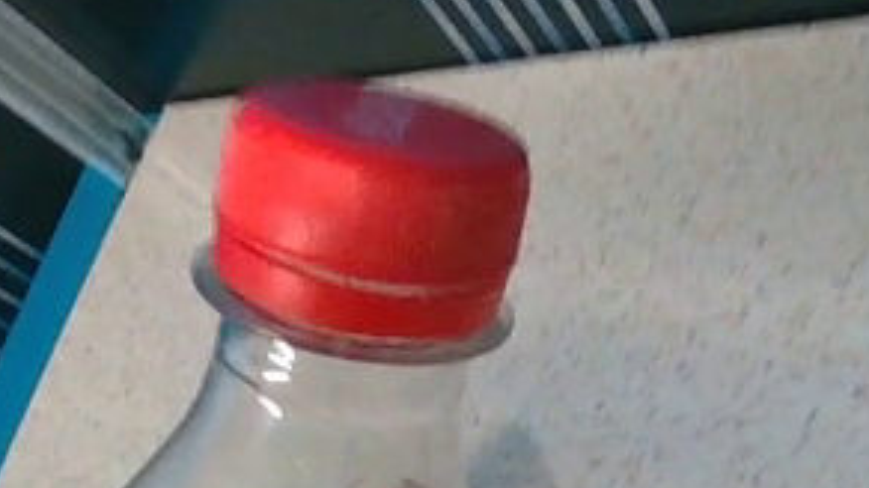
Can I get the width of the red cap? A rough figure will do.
Looks like 0.03 m.
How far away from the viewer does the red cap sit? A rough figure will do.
I'd estimate 0.10 m.
